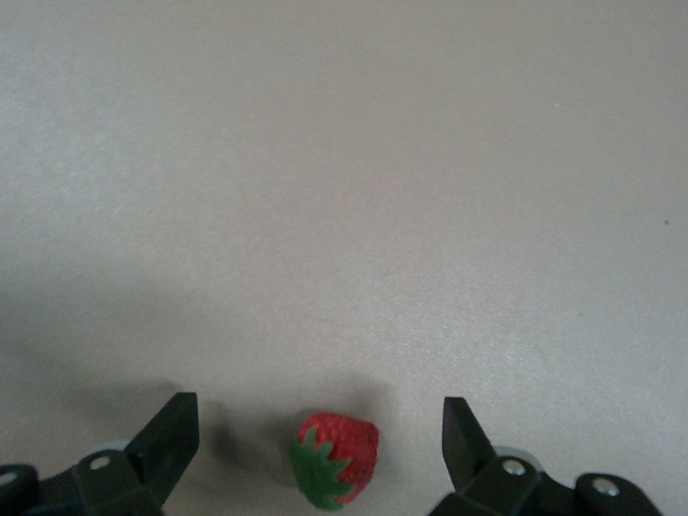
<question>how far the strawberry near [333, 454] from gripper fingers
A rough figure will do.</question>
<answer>approx. 2 cm</answer>
